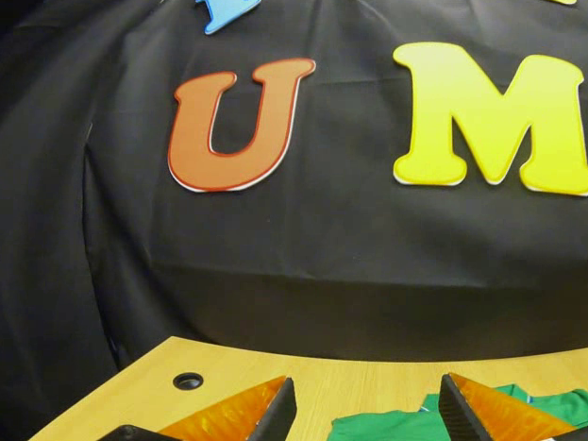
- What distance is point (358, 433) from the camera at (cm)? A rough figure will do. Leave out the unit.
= 26
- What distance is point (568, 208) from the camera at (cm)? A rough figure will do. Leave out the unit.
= 31
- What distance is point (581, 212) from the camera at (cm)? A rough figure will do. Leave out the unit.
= 30
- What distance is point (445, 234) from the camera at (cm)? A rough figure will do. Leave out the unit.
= 39
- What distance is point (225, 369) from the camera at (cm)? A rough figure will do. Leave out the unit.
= 43
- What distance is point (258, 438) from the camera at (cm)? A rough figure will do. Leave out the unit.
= 8
